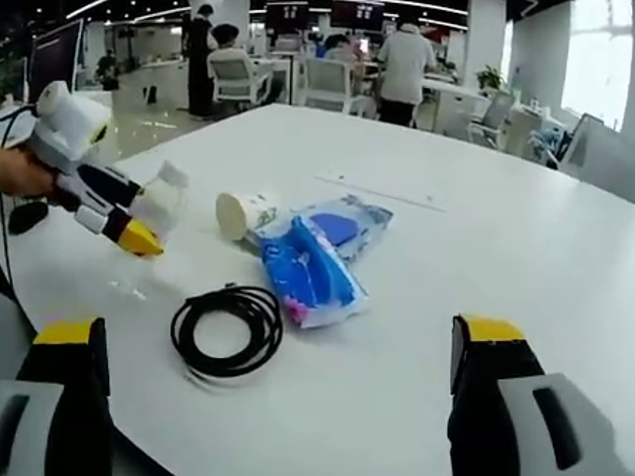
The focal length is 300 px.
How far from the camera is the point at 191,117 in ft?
11.89

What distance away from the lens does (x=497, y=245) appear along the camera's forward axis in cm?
48.2

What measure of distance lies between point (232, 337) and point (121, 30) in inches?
260.41

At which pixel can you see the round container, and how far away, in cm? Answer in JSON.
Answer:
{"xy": [246, 213], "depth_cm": 40.1}

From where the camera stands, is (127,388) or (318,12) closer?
(127,388)

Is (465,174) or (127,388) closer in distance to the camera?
(127,388)

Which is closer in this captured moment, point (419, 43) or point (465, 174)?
point (465, 174)

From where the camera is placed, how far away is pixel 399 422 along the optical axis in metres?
0.24

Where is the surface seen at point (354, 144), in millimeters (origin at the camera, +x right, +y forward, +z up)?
(112, 847, 271)

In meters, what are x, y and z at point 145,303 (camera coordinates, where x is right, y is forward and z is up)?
(-0.201, 0.312, -0.086)

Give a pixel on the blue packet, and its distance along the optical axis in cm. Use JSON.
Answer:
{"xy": [311, 262], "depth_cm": 35.6}

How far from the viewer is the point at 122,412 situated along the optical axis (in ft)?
0.65

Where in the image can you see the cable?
[228,331]

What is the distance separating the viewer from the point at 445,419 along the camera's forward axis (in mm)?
236

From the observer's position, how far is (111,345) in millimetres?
254

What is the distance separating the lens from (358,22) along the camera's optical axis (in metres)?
2.64

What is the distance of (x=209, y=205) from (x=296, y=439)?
0.41 meters

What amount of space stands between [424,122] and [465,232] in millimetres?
3069

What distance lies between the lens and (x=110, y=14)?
363.3cm

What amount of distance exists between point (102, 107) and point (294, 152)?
1.835 feet
